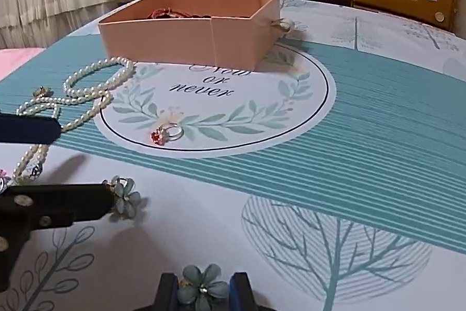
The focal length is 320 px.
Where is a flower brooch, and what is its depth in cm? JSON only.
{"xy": [200, 288], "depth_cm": 12.4}
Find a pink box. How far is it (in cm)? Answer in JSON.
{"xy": [241, 30], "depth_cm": 23.2}
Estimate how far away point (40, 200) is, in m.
0.117
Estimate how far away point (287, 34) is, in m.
0.315
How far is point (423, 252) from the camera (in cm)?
12.6
